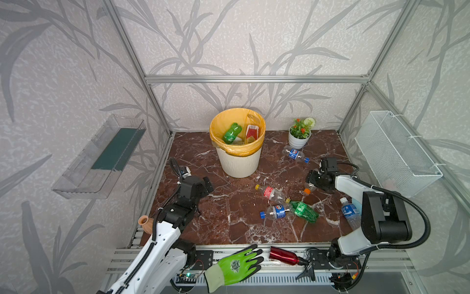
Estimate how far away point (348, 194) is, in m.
0.60
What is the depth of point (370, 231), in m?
0.47
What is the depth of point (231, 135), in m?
0.96
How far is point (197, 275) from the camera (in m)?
0.72
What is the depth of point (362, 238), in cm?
53.0
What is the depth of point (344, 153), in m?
1.13
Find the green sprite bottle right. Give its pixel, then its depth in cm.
(304, 210), 85.9 cm
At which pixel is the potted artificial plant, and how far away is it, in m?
(299, 133), 1.036 m
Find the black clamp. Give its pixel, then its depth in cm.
(309, 271), 71.0 cm
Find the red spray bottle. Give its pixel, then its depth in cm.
(277, 254), 73.0 cm
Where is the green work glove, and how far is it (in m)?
(242, 262), 0.731 m
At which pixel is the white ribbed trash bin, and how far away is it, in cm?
(234, 166), 90.4 cm
